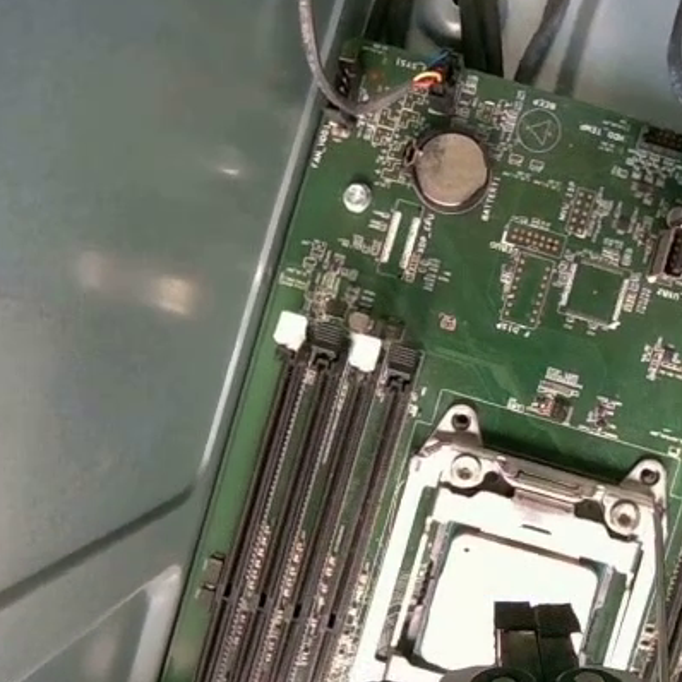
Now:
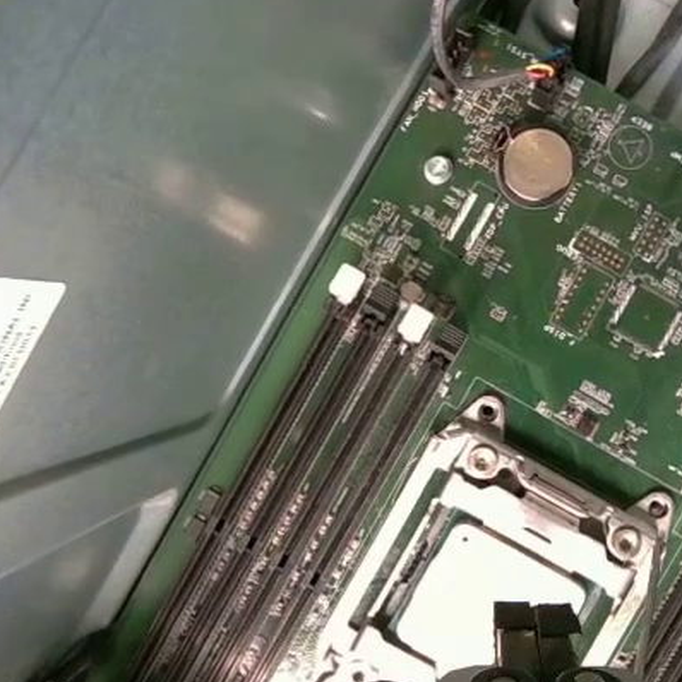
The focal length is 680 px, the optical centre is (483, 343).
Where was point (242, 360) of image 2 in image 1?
[211, 427]
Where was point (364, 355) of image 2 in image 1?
[327, 394]
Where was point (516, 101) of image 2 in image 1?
[417, 113]
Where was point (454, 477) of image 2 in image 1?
[443, 491]
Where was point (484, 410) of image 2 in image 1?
[457, 419]
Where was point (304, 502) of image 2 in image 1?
[304, 550]
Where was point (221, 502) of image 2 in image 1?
[225, 568]
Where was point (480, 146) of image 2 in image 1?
[393, 165]
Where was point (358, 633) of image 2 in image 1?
[386, 664]
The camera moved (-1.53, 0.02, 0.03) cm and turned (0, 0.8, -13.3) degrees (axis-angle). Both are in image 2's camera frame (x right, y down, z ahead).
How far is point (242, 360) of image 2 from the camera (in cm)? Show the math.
In image 1: (211, 427)
Lens distortion: small
Without the rotation = (211, 427) rotated by (0, -0.8, 13.3) degrees = (188, 361)
Parallax in x = 188 - 242 = -54 px
Pixels from centre = 188 - 483 = -295 px
Depth = (focal length * move right - pixels from centre * move ahead) / parallax = (680 * (-1.53) - (-295) * 0.03) / (-54) = (-1040.4 - (-8.85)) / (-54) = -1031.55 / (-54) = 19.1 cm
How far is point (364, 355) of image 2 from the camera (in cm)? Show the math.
In image 1: (327, 394)
Lens distortion: small
Without the rotation = (327, 394) rotated by (0, -0.8, 13.3) degrees = (309, 356)
Parallax in x = 309 - 364 = -55 px
Pixels from centre = 309 - 483 = -174 px
Depth = (focal length * move right - pixels from centre * move ahead) / parallax = (680 * (-1.53) - (-174) * 0.03) / (-55) = (-1040.4 - (-5.22)) / (-55) = -1035.18 / (-55) = 18.8 cm
